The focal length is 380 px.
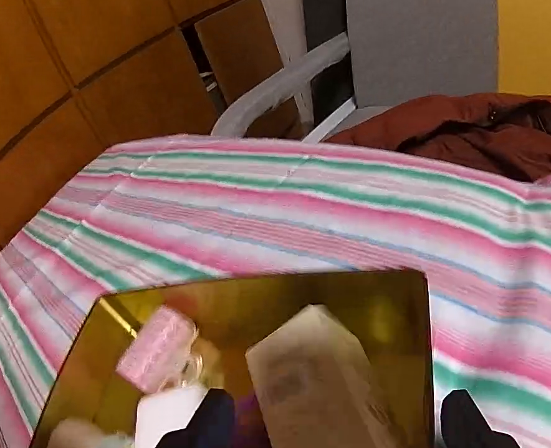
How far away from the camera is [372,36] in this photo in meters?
0.845

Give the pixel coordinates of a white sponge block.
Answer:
(167, 412)

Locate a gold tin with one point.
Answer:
[419, 355]

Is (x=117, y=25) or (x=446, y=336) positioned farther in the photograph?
(x=117, y=25)

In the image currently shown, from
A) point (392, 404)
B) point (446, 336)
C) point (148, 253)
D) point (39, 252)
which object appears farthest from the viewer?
point (39, 252)

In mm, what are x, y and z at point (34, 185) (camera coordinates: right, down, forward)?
(-606, -124, 826)

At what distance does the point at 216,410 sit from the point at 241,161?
426 mm

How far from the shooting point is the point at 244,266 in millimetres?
345

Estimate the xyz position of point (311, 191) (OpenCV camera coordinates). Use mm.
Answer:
(36, -34, 393)

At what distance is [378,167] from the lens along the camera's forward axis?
38.6cm

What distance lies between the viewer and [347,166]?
1.334 feet

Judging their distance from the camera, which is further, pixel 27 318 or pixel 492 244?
pixel 27 318

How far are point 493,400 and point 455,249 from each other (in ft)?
0.415

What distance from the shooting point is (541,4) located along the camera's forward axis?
529 millimetres

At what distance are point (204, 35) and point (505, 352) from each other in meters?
1.209

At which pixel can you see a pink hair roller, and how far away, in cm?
(154, 349), 26.8 cm

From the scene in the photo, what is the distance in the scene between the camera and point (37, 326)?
421 millimetres

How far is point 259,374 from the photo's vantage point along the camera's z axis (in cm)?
19.3

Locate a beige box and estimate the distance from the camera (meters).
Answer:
(326,412), 0.160 meters

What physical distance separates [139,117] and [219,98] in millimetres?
310

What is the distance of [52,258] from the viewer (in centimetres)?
54.2
